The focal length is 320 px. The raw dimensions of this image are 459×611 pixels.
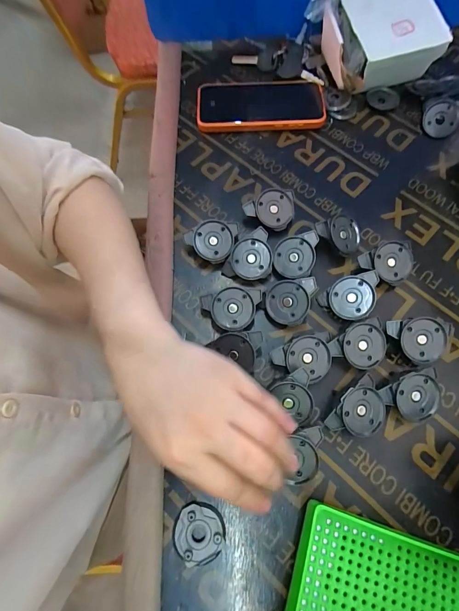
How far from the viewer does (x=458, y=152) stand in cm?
41.3

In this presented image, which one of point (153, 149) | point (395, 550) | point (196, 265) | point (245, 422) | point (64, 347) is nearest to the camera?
point (245, 422)

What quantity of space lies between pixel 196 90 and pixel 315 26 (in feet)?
0.62

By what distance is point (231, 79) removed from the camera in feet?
1.54

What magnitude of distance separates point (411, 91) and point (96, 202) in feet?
1.46

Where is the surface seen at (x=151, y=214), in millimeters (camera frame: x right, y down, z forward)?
(-90, -104, 370)

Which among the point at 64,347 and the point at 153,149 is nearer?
the point at 64,347

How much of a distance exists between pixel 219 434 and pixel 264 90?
1.490ft

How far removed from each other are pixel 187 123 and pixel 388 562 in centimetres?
51.4

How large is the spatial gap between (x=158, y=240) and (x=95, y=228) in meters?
0.08

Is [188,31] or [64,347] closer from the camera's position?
[64,347]

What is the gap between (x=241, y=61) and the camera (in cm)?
47.6

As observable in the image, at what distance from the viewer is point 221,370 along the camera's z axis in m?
0.21

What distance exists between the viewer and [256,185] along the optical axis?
0.40 m

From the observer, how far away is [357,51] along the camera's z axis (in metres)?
0.38

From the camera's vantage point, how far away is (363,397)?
0.932 feet

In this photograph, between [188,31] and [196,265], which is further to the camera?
[188,31]

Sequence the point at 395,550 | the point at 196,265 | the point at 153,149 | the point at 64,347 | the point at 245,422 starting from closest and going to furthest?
the point at 245,422 → the point at 395,550 → the point at 64,347 → the point at 196,265 → the point at 153,149

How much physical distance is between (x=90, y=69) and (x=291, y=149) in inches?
37.07

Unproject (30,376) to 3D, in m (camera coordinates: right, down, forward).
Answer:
(-0.163, 0.058, 0.265)

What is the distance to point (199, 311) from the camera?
0.34 meters

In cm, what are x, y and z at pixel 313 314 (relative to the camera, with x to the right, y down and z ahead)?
(8.6, 1.0, 33.2)

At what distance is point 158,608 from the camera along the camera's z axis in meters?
0.24
